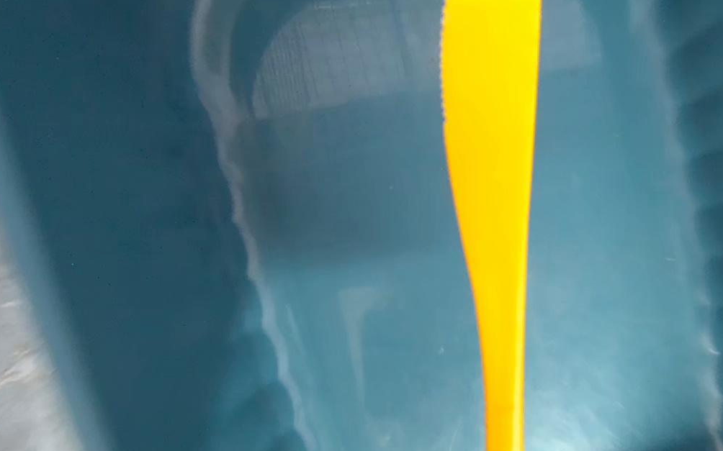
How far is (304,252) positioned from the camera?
0.517 feet

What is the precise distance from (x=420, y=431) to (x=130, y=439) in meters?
0.082

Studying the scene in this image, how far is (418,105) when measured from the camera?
0.496 ft

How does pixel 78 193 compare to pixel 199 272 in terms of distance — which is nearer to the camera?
pixel 78 193

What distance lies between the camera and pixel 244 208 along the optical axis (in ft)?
0.521

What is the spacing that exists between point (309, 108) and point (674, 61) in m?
0.109

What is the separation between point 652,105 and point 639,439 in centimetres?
10.4

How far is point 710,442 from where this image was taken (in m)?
0.138

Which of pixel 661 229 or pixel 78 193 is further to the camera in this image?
pixel 661 229

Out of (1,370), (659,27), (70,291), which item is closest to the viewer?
(70,291)

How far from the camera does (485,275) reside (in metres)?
0.077

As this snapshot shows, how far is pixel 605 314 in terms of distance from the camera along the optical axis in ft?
0.471

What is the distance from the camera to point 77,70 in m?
0.122

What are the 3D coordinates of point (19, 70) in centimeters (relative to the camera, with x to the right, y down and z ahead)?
(-5.8, -2.5, 11.0)

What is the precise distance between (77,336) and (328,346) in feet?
0.225

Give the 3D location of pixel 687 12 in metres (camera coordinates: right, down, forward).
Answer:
(0.089, -0.056, 0.121)

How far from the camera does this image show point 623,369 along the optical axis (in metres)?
0.143

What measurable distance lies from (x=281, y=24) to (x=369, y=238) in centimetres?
6.2

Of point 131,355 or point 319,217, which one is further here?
point 319,217

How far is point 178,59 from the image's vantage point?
153 mm

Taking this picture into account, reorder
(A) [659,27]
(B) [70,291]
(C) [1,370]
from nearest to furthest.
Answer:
(B) [70,291] < (A) [659,27] < (C) [1,370]

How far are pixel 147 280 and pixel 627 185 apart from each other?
0.132 metres

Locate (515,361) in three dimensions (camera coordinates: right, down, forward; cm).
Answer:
(2.5, 2.1, 7.6)
